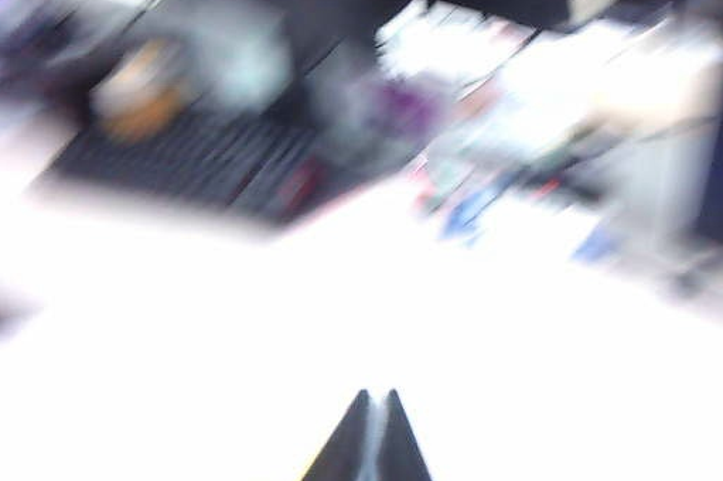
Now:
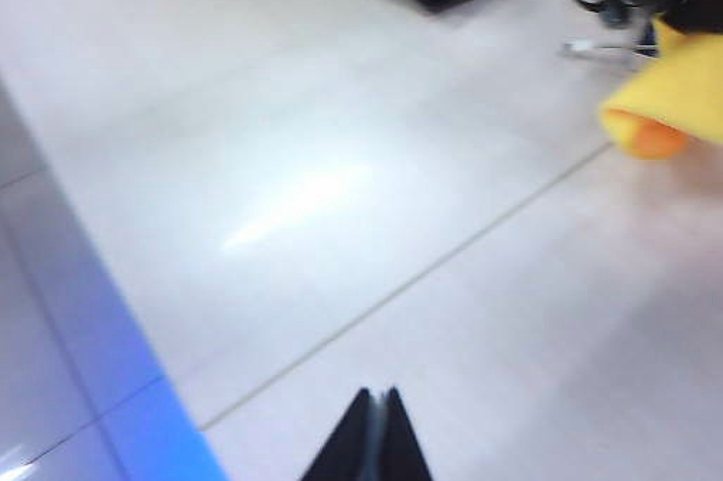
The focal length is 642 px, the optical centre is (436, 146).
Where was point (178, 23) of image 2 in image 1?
[17, 301]
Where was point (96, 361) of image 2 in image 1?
out of view
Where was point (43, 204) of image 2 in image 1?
out of view
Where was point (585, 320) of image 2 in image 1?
out of view
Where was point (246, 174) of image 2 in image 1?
[83, 432]
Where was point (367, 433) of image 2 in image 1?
on the gripper
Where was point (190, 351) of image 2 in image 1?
out of view
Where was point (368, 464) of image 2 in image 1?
on the gripper
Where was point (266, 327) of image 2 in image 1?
out of view
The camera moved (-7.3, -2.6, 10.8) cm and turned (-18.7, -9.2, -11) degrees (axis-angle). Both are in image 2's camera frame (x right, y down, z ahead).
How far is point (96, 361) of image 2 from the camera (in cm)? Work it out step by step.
Match in image 1: out of view, so can't triangulate
Depth by eye ≈ 120.4 cm
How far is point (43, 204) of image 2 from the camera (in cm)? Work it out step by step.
Match in image 1: out of view, so can't triangulate
Depth by eye ≈ 142.4 cm
